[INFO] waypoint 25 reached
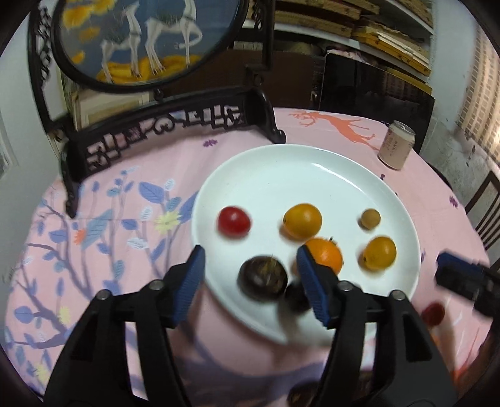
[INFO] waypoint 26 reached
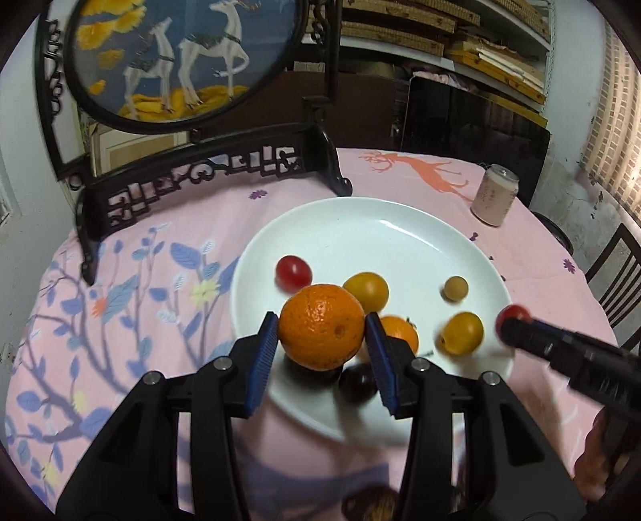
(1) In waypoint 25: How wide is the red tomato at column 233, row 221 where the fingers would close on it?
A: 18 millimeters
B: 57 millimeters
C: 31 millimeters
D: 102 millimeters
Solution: C: 31 millimeters
